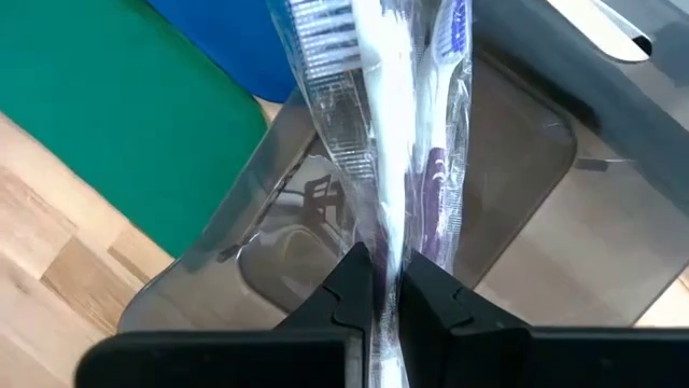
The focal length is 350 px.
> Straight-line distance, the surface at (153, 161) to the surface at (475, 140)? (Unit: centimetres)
approximately 17.7 cm
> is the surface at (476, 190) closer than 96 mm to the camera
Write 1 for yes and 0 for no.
0
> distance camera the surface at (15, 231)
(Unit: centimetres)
approximately 20.7 cm
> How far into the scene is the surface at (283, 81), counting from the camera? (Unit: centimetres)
approximately 18.3 cm
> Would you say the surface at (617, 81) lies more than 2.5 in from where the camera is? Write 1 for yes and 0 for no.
1
